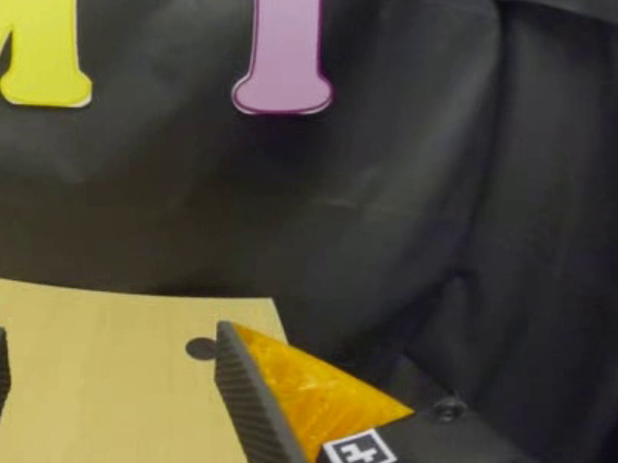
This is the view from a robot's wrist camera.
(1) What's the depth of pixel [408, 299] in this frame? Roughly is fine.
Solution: 103 cm.
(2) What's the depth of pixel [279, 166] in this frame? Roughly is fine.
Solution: 79 cm.
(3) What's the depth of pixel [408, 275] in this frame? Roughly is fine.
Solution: 100 cm.
